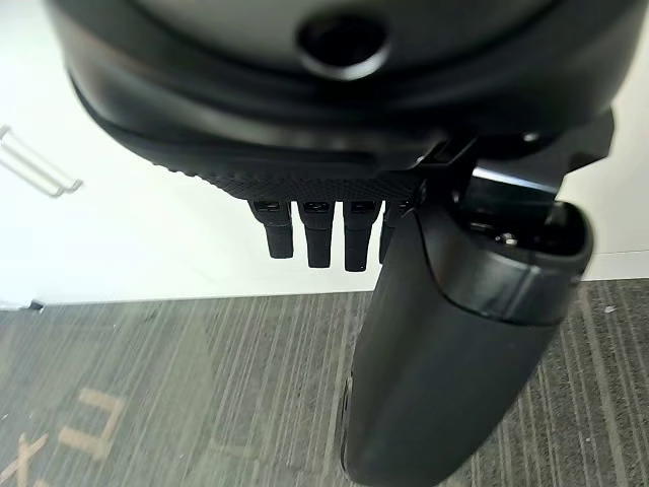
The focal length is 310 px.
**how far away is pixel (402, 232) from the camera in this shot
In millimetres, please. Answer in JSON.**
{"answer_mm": 65}

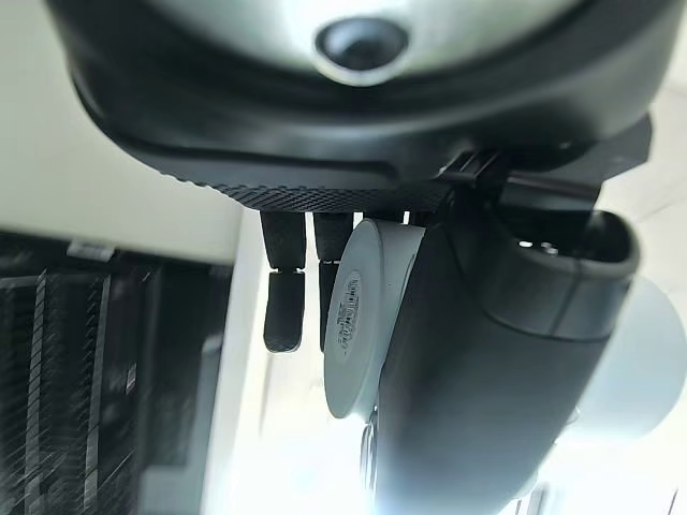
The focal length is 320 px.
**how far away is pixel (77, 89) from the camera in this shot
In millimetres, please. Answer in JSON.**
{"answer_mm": 52}

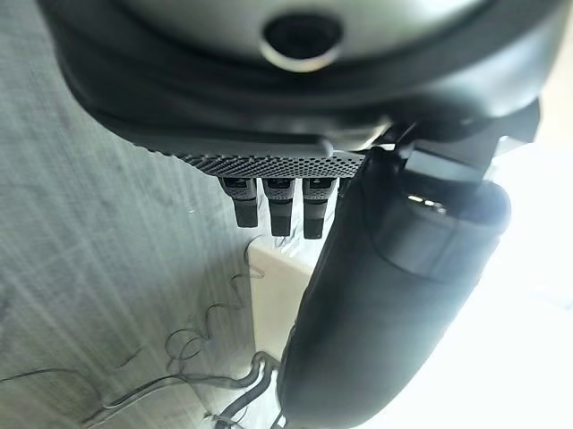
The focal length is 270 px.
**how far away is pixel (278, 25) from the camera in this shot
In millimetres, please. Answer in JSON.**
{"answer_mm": 41}

